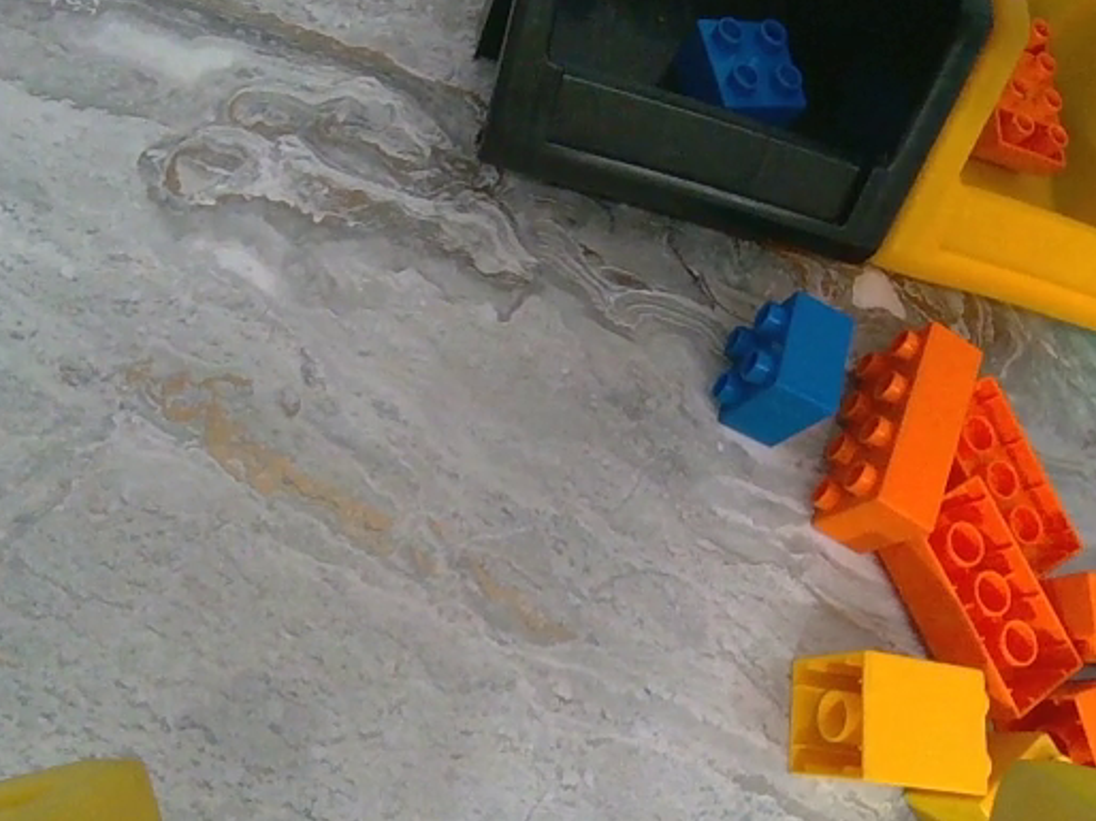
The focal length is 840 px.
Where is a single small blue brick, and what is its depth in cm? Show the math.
Location: (785, 365)
Endpoints: (761, 444), (807, 293)
Size in pixels = √((807 − 761)² + (444 − 293)²) = 158 px
True size ≈ 4.5 cm
Depth = focal length × true size / size in pixels = 840 × 4.5 / 158 = 23.9 cm
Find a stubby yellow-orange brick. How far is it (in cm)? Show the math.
Location: (892, 721)
Endpoints: (882, 782), (901, 656)
Size in pixels = √((901 − 882)² + (782 − 656)²) = 127 px
True size ≈ 3.1 cm
Depth = focal length × true size / size in pixels = 840 × 3.1 / 127 = 20.5 cm
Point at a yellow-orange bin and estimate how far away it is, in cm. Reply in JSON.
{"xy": [1030, 280], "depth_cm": 26.0}
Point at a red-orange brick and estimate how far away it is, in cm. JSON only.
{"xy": [1030, 105], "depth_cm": 30.2}
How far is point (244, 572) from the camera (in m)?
0.19
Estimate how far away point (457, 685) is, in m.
0.20
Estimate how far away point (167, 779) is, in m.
0.18
